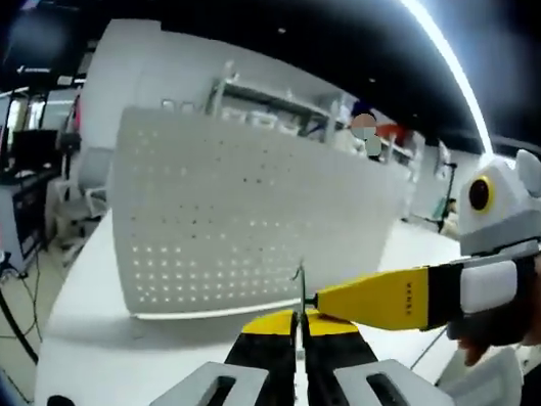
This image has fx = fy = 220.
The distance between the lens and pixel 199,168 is thirty-two centimetres.
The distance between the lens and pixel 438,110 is two hundred ninety centimetres.
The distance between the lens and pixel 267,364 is six centimetres.
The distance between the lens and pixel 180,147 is thirty centimetres.
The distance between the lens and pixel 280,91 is two hundred eighty-three centimetres.
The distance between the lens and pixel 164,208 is thirty-one centimetres.
